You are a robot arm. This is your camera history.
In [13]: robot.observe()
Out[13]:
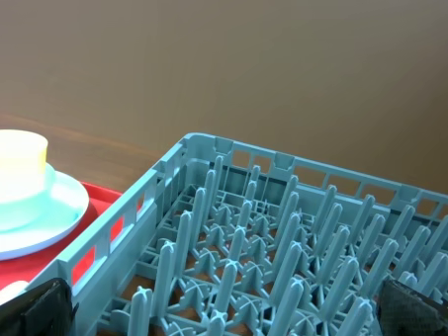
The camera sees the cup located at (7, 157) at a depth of 12.9 inches.
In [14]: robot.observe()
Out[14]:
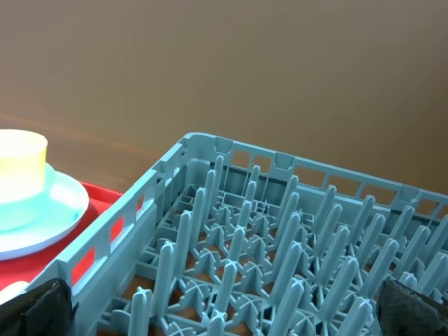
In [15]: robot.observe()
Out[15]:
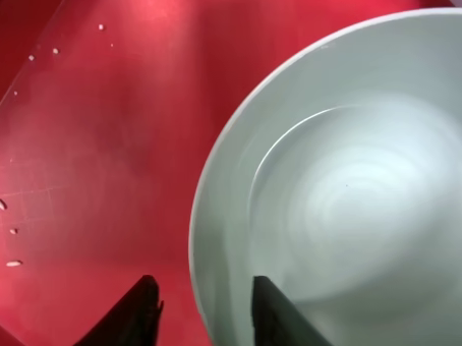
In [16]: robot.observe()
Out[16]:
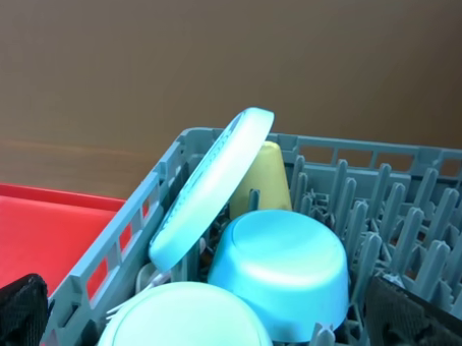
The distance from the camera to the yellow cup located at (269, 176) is 14.0 inches.
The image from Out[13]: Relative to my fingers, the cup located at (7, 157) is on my left.
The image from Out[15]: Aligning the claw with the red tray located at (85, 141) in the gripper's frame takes 2.0 inches left and 1.0 inches up.
